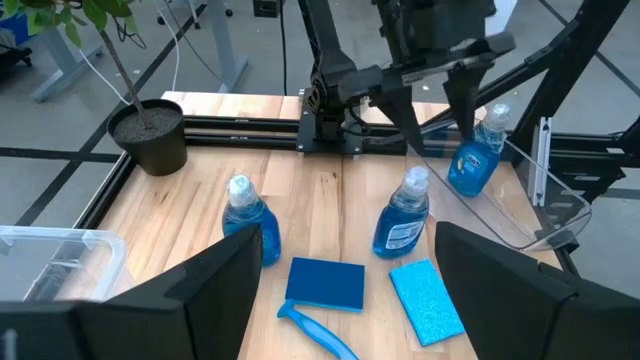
Which side edge of the image, left or right, would the light blue sponge at (418, 284) reach if pushed sideways along the longest route out? Left
Should the camera swing left or right to carry the light blue sponge at (418, 284) away from the centre of the view? Left
